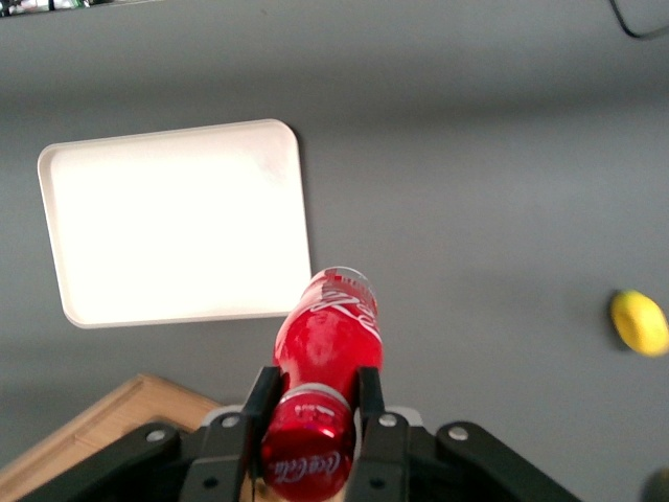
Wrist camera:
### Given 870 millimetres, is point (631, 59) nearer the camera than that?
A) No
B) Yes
B

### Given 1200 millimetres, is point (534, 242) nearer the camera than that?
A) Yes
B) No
A

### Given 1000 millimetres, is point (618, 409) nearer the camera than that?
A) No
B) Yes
B

